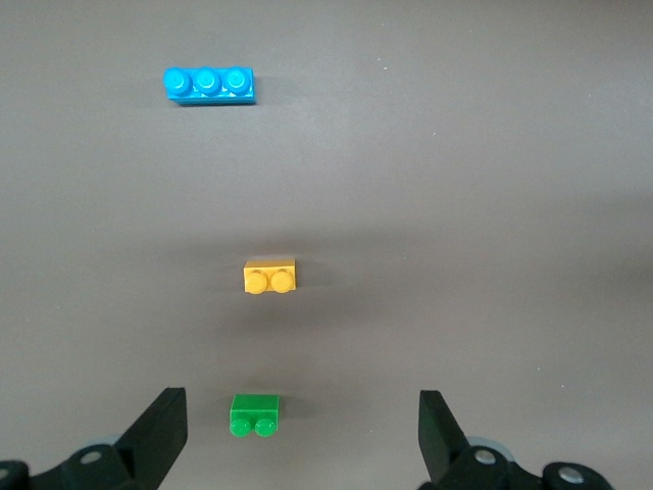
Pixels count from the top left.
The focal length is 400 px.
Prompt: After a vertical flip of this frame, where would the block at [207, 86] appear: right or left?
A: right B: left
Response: B

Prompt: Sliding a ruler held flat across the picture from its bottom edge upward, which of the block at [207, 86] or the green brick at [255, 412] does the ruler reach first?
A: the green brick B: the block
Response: A

